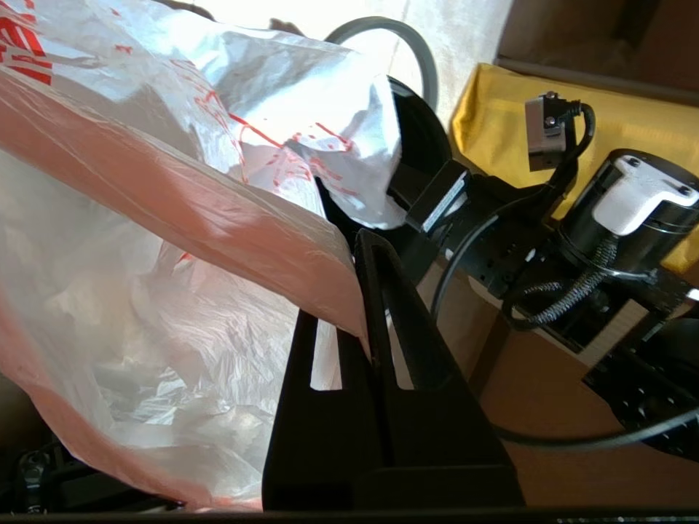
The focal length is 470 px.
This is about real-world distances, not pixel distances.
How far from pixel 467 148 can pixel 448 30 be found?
17.9 cm

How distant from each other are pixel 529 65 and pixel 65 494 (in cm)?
78.8

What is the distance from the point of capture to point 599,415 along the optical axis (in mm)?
1050

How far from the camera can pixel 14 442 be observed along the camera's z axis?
0.598 metres

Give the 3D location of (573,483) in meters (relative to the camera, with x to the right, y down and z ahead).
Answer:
(0.497, 0.497, 1.098)

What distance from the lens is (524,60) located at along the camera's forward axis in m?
0.776

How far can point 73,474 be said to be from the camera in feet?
1.465

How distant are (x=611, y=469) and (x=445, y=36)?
3.019ft

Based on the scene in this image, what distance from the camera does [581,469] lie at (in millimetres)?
1083

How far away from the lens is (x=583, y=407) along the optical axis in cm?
108.5

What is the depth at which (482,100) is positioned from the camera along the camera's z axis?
0.730m

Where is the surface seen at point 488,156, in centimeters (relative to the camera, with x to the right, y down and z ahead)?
(21.0, -16.3, 75.1)

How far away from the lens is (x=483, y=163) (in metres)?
0.763

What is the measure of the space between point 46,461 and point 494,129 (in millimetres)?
698

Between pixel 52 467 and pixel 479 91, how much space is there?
0.725m

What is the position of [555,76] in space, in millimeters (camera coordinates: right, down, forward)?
(276, -252, 671)

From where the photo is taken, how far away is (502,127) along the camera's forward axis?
27.95 inches

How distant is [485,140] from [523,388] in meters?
0.734
